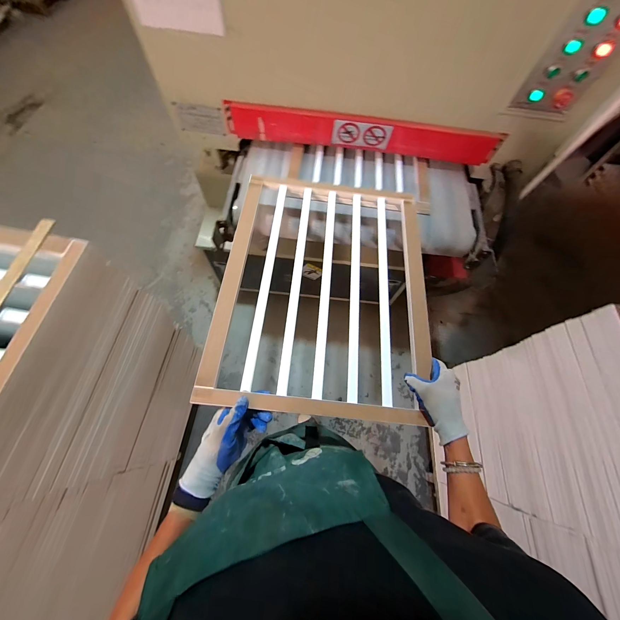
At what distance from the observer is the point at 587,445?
59.3 centimetres

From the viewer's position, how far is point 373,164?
3.022 feet

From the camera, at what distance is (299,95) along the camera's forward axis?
86.7cm

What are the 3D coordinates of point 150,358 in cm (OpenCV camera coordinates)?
(-49.7, 15.0, 81.4)

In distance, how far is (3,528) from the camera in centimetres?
46.3

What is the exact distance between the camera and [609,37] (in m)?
0.637

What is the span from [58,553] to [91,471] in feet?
0.544

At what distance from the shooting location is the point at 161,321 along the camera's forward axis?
833mm

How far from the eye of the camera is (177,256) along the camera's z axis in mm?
1791

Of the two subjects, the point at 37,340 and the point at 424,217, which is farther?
the point at 424,217

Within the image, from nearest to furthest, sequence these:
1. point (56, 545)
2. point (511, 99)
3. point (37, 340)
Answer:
point (37, 340) < point (56, 545) < point (511, 99)

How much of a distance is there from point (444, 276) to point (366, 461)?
118.2 cm

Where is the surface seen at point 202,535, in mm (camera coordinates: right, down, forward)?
(-110, 232, 269)

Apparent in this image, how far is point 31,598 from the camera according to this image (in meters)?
0.548

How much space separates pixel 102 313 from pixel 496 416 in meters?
1.229

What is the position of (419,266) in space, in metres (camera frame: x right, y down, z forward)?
(0.268, -0.107, 0.640)

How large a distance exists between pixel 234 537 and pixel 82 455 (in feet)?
1.962

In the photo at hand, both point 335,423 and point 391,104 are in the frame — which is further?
point 335,423

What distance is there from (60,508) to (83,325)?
418 millimetres

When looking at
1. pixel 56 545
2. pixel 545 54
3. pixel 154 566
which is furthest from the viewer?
pixel 545 54

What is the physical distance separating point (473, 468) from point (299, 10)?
113.8 centimetres

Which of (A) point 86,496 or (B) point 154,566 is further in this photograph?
(A) point 86,496

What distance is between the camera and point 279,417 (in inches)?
56.69
